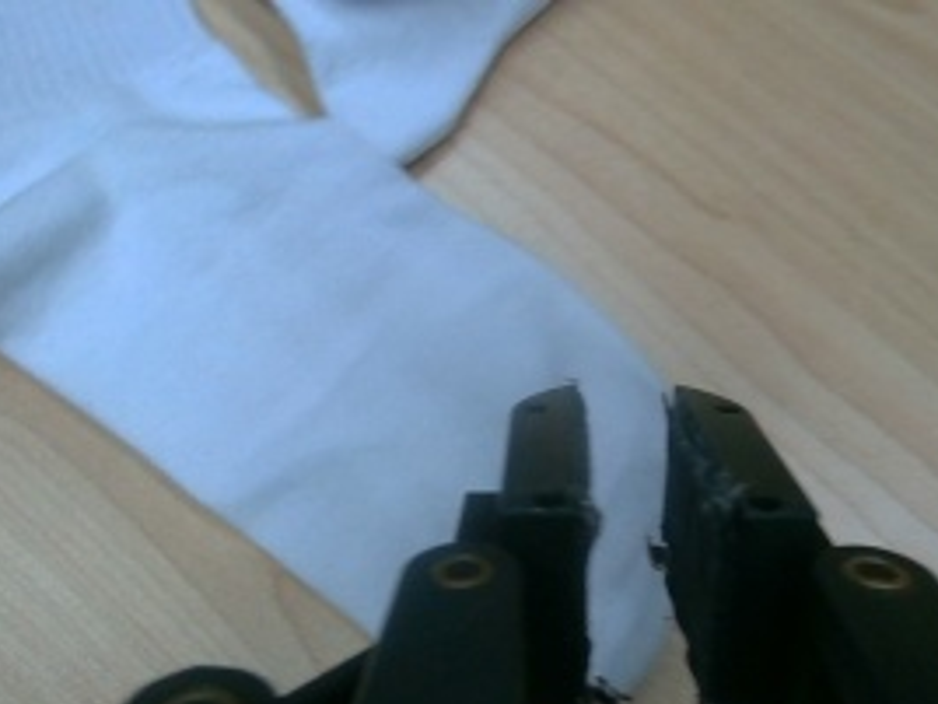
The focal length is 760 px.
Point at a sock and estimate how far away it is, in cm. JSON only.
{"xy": [187, 246], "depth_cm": 16.1}
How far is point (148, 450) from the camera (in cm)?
15.3
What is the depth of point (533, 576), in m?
0.08
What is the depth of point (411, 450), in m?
0.16
